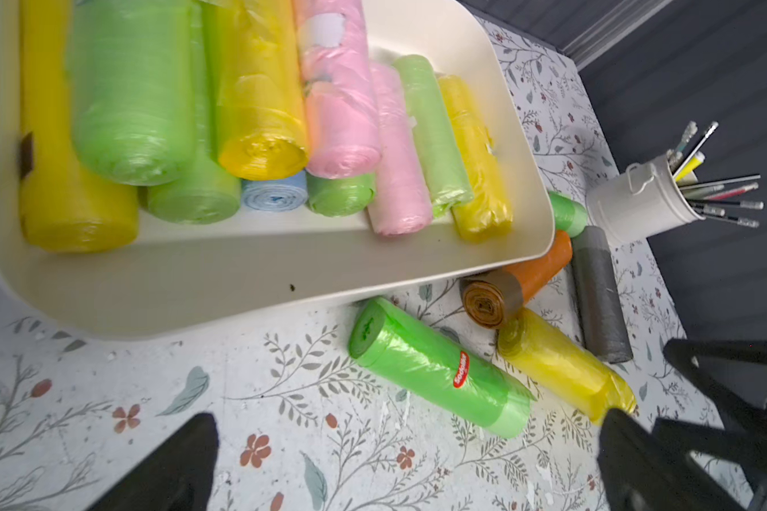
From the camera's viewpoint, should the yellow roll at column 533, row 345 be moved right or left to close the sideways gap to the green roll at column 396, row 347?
Left
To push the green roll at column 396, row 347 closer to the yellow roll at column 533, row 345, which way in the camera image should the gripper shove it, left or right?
Right
